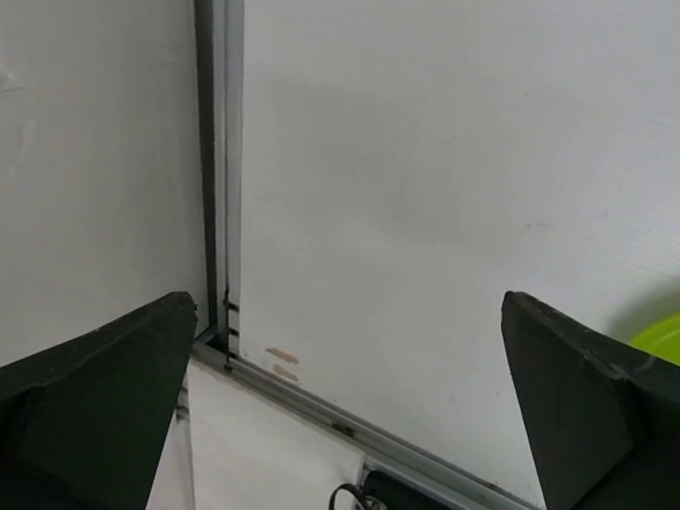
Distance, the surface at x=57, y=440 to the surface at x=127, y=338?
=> ~2.7 cm
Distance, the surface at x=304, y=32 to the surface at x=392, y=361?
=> ~22.9 cm
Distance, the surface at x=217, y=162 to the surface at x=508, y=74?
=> ~26.3 cm
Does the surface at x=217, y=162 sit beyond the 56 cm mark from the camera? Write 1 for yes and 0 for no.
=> 0
